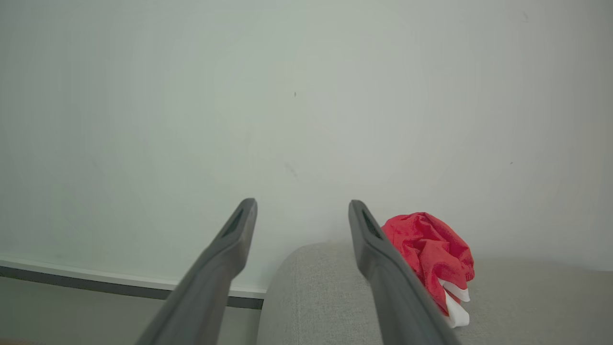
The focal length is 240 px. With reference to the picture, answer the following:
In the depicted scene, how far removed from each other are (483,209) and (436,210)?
135 mm

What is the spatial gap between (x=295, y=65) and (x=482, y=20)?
38.7 centimetres

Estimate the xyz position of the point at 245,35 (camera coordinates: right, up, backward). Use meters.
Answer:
(-0.111, 0.291, -0.432)

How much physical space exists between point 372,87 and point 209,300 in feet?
1.67

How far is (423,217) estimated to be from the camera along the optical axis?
0.37 m

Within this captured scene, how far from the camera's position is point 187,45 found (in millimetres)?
431

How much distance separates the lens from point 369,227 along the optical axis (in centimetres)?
9.1

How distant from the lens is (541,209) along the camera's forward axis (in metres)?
0.62

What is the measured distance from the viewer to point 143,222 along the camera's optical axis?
561mm

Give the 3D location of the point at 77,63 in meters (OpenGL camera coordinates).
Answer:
(-0.440, 0.247, -0.427)

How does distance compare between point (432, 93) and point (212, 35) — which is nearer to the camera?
point (212, 35)

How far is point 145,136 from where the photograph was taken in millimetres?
487

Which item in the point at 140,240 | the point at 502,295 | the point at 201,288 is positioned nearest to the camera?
the point at 201,288

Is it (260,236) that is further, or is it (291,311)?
(260,236)

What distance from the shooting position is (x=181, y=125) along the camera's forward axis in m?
0.48

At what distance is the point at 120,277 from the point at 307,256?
0.54m

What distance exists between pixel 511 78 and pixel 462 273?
0.48m

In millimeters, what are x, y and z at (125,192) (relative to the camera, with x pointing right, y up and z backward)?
(-415, -6, -530)

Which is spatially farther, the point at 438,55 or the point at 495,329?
the point at 438,55

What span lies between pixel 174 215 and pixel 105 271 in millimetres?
278

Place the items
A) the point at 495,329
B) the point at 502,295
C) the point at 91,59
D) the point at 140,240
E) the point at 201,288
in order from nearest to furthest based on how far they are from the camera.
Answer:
1. the point at 201,288
2. the point at 495,329
3. the point at 502,295
4. the point at 91,59
5. the point at 140,240

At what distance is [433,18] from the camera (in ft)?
1.44

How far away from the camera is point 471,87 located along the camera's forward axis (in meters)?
0.49
